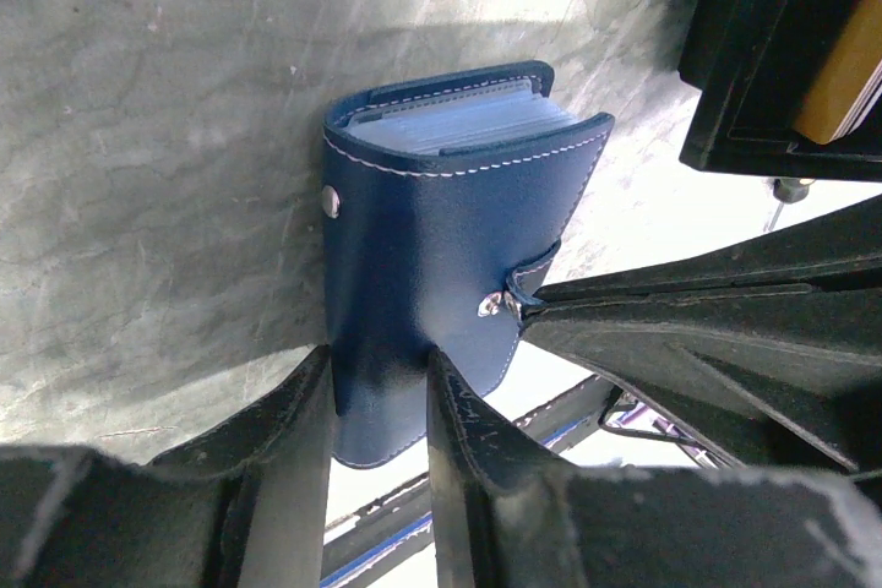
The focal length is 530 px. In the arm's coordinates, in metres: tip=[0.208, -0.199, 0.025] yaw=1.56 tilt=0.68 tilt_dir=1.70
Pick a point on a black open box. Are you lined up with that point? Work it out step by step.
Black open box: pixel (746, 110)
Where the gripper would land if lowered vertically: (384, 359)
Error right in the image ~ 0.116 m
Error up in the image ~ 0.048 m
Image right, in the arm's axes = (cos(yaw), sin(yaw)) = (cos(1.56), sin(1.56)) = (0.011, 1.000)
Image up, in the arm's axes = (-sin(yaw), cos(yaw)) = (-1.000, 0.011)
Move = error right * image right + error up * image up = 0.116 * (0.011, 1.000) + 0.048 * (-1.000, 0.011) = (-0.047, 0.117) m
Goal = tip + move = (0.208, -0.199) + (-0.047, 0.117) = (0.161, -0.082) m
Length of the move = sqrt((-0.047)**2 + 0.117**2) = 0.126 m
Lined up (within 0.02 m)? 0.126 >= 0.02, so no
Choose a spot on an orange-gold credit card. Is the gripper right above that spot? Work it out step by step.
Orange-gold credit card: pixel (858, 61)
Where the gripper would land if lowered vertically: (384, 359)
Error right in the image ~ 0.126 m
Error up in the image ~ 0.065 m
Image right, in the arm's axes = (cos(yaw), sin(yaw)) = (cos(1.56), sin(1.56)) = (0.011, 1.000)
Image up, in the arm's axes = (-sin(yaw), cos(yaw)) = (-1.000, 0.011)
Move = error right * image right + error up * image up = 0.126 * (0.011, 1.000) + 0.065 * (-1.000, 0.011) = (-0.064, 0.127) m
Goal = tip + move = (0.208, -0.199) + (-0.064, 0.127) = (0.144, -0.072) m
Length of the move = sqrt((-0.064)**2 + 0.127**2) = 0.142 m
Lined up (within 0.02 m)? 0.142 >= 0.02, so no
